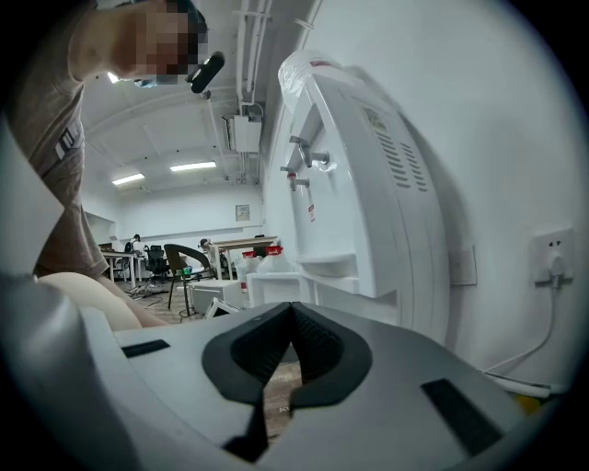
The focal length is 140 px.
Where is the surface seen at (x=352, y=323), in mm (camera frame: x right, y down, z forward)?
(35, 55, 70)

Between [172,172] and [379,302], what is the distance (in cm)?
520.4

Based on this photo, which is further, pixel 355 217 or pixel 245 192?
pixel 245 192

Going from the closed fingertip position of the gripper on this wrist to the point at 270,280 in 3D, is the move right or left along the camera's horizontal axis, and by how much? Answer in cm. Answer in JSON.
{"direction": "left", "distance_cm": 8.9}

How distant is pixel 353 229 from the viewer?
0.171 m

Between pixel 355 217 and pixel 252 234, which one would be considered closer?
pixel 355 217

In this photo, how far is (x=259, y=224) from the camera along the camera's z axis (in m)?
4.366

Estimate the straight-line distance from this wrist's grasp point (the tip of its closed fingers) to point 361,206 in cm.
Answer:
13.2

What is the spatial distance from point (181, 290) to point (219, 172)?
11.685 feet

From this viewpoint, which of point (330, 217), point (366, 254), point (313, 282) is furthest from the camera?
point (313, 282)

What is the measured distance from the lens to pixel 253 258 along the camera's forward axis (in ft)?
4.250

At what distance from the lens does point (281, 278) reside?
48.4cm

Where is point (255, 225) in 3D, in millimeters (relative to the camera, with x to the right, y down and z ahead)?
(-1232, -186, 4329)

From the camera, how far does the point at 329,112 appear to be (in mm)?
183

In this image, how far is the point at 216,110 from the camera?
200.8cm

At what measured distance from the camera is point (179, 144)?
2610 millimetres

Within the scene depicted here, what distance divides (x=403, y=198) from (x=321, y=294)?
0.328m

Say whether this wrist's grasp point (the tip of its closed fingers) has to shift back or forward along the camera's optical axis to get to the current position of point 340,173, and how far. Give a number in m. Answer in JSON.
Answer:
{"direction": "forward", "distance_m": 0.078}

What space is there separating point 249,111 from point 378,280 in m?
3.097

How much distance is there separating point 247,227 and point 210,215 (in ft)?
4.118

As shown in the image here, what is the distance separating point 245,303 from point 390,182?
4.503 feet

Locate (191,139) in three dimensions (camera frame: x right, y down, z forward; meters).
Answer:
(-2.520, -2.280, 2.596)

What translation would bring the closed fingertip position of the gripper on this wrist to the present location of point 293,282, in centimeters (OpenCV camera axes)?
(0.3, 12.9, 36.9)

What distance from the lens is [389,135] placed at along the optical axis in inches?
8.73

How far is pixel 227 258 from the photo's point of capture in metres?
2.590

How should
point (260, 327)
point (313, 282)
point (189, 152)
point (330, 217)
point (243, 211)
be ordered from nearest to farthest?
point (260, 327), point (330, 217), point (313, 282), point (189, 152), point (243, 211)
